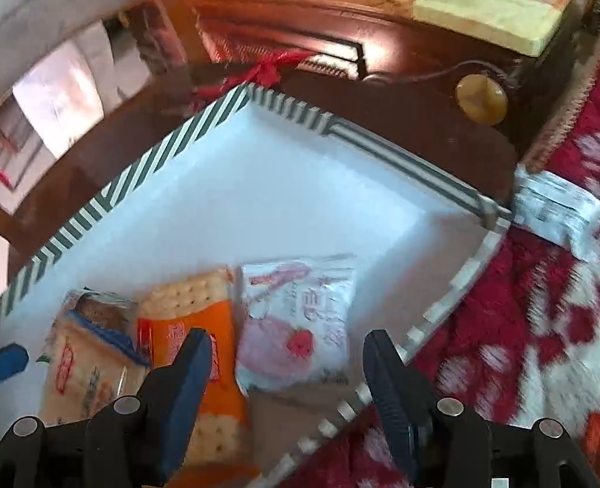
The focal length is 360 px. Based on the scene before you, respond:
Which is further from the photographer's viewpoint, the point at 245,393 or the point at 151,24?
the point at 151,24

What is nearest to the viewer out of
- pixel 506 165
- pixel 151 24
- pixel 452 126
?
pixel 506 165

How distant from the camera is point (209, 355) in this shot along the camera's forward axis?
110 millimetres

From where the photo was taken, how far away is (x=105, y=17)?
29.9 centimetres

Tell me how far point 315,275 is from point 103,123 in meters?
0.351

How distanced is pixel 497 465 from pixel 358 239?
0.153 metres

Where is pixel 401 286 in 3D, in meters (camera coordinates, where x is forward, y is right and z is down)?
(0.184, 0.053, 0.022)

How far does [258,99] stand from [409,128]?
4.78 inches

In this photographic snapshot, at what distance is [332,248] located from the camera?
20.7 centimetres

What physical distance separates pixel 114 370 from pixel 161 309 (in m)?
0.046

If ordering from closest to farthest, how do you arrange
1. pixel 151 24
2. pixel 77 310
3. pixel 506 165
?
pixel 77 310, pixel 506 165, pixel 151 24

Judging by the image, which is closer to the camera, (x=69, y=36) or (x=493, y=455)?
(x=493, y=455)

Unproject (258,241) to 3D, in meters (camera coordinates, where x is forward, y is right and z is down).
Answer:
(0.221, -0.025, -0.001)

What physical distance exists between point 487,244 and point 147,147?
306 millimetres

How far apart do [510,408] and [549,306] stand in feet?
0.213

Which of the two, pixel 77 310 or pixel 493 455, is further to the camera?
pixel 77 310

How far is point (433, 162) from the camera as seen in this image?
23.2cm

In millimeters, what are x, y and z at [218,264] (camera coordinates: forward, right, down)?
(219, -50, 13)

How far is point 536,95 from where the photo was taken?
1.239 feet

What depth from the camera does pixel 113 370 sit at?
0.494 feet

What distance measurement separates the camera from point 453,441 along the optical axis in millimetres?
64

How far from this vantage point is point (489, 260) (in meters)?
0.205

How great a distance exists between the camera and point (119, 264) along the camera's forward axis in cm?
23.9
